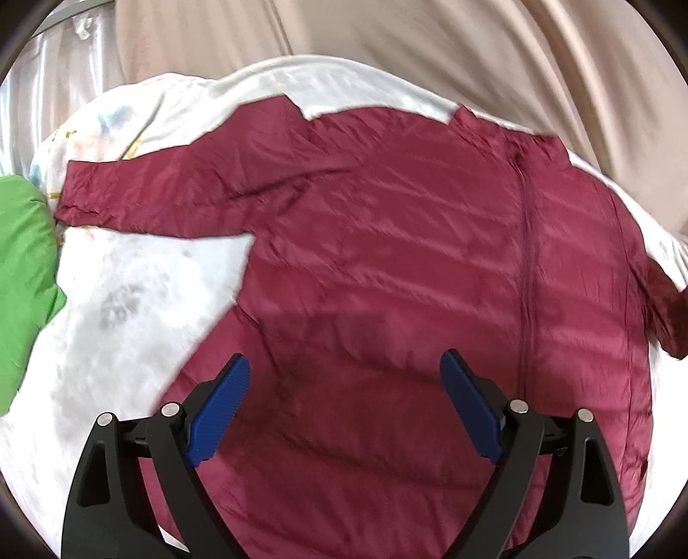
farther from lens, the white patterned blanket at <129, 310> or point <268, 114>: Point <268, 114>
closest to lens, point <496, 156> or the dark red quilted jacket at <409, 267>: The dark red quilted jacket at <409, 267>
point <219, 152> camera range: 10.5 in
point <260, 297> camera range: 7.6 in
